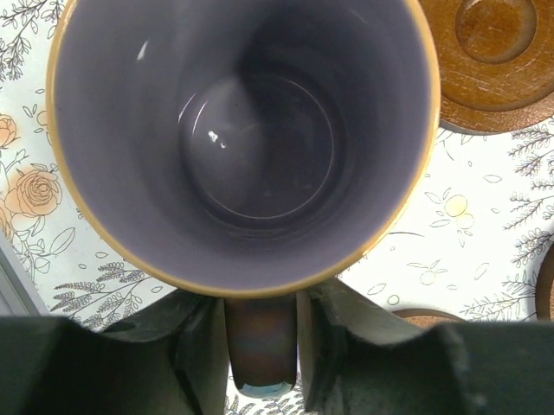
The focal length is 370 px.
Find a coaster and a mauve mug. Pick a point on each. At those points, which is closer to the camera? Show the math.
Coaster: at (519, 47), depth ≈ 18.8 cm
Mauve mug: at (244, 110), depth ≈ 15.3 cm
Depths: 15.3 < 18.8
Closer to the camera: mauve mug
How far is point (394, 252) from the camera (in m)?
0.205
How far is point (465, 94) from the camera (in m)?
0.189
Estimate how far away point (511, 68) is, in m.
0.188
